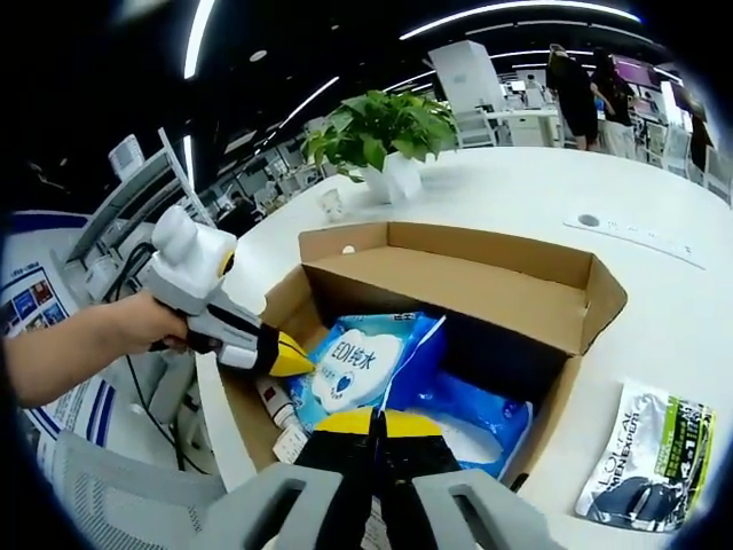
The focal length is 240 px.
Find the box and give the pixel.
574,309
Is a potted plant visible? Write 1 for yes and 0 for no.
1
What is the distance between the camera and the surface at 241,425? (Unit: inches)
approx. 5.5in
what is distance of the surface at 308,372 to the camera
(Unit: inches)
approx. 8.9in
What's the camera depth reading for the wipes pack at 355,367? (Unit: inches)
approx. 6.7in
